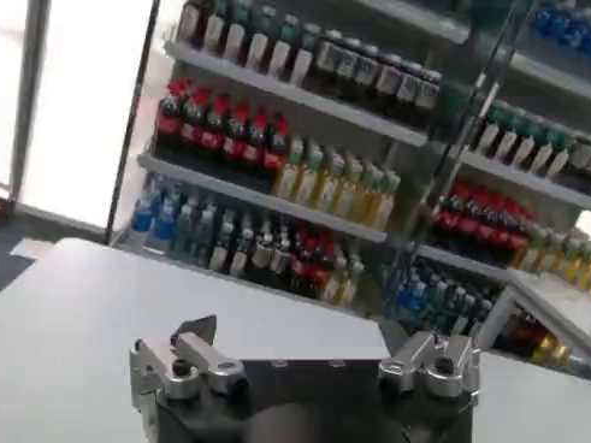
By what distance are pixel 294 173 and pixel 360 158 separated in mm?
312

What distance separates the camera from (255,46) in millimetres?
1230

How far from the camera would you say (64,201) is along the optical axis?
191.5 centimetres

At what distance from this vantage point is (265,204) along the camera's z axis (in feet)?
4.400

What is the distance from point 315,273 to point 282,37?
798 mm

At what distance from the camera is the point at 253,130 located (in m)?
1.297

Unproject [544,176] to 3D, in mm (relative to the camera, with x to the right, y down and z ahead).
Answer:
(905, -164, 1482)

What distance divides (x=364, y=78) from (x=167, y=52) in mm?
626

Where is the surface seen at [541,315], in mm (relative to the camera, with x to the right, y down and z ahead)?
(729, 281, 1205)

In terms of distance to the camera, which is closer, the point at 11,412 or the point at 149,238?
the point at 11,412

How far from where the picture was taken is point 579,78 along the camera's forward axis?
54.19 inches

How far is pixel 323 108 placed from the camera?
1283 millimetres

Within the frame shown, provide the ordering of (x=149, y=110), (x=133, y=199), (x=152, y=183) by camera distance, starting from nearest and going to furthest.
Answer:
(x=149, y=110), (x=133, y=199), (x=152, y=183)

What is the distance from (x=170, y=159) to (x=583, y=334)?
127.0cm

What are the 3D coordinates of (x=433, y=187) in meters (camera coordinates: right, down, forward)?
(0.434, -0.108, 1.274)

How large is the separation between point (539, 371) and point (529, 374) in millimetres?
47

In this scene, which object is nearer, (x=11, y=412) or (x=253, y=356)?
(x=11, y=412)

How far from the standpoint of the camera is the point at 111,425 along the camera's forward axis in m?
0.332

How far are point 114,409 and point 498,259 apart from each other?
1.528 m

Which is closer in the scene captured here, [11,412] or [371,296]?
[11,412]

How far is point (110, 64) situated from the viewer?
172.8 centimetres

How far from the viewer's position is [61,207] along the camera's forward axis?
1.924 m

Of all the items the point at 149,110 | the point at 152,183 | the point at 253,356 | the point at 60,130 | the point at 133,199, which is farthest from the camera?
the point at 60,130
